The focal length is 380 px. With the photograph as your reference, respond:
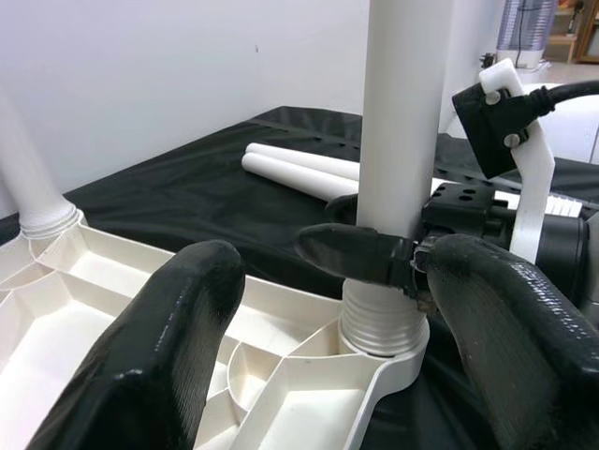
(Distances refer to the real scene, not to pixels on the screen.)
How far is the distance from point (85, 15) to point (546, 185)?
1.654 ft

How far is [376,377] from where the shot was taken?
20.4cm

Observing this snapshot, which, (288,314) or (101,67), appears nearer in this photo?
(288,314)

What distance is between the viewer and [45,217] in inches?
12.36

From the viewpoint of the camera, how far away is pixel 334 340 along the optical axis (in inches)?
9.62

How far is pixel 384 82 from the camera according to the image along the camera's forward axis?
0.168 metres

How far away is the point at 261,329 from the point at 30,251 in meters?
0.211

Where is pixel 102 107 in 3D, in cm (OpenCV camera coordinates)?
(-25.7, -14.7, 47.9)

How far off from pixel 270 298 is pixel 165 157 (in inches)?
14.02

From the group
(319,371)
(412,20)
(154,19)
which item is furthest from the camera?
(154,19)

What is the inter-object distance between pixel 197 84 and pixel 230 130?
8.6cm

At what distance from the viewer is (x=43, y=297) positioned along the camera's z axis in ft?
0.933

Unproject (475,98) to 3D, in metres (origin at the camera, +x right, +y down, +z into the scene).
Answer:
(0.074, -0.054, 0.163)

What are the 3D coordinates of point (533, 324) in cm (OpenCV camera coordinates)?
(3.7, 1.7, 6.1)

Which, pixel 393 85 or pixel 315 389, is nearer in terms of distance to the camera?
pixel 393 85

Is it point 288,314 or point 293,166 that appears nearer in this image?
point 288,314

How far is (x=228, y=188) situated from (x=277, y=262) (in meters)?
0.159

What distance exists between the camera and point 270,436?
196mm

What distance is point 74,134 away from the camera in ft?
1.516

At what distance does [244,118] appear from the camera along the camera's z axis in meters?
0.686

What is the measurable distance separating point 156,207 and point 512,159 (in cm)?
35.7

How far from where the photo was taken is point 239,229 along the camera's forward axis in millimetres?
370

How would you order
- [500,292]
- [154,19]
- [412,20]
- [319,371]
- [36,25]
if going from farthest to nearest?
[154,19] → [36,25] → [319,371] → [412,20] → [500,292]
